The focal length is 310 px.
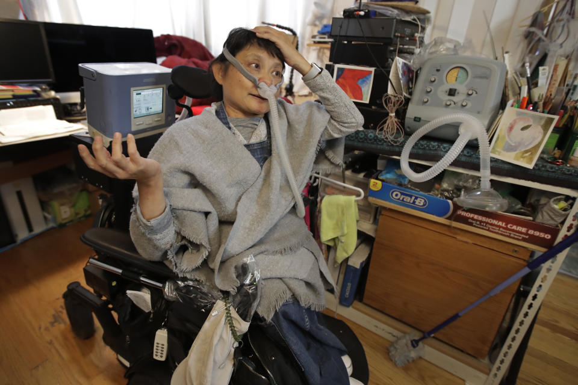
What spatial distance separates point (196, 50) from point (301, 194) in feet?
5.84

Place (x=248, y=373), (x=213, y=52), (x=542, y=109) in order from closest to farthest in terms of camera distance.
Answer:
(x=248, y=373)
(x=542, y=109)
(x=213, y=52)

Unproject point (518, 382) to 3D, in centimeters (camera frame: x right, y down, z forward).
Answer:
(97, 80, 132)

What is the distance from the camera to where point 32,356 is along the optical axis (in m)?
1.29

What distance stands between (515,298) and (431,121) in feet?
3.08

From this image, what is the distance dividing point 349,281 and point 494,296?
57cm

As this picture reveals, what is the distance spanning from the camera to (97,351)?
1.34 m

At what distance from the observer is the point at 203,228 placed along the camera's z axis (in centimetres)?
84

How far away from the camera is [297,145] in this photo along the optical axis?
3.33 feet

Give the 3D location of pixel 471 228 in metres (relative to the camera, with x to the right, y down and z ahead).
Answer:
(0.66, 0.13, 1.13)

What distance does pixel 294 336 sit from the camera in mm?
845

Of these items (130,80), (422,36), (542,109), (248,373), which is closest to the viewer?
(248,373)

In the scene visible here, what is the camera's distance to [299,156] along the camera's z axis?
1004 millimetres

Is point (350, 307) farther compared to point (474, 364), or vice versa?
point (350, 307)

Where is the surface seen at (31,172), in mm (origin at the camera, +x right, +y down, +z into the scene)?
(-1516, -115, 1845)

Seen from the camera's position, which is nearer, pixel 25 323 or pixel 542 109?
pixel 542 109

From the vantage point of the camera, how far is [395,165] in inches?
52.1

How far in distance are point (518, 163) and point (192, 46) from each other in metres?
2.17

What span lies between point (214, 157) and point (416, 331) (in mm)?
1206

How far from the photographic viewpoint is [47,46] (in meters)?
1.67

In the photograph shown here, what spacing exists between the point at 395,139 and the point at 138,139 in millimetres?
1073

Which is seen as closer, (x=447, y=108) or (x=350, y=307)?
(x=447, y=108)

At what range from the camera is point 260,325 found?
867 mm
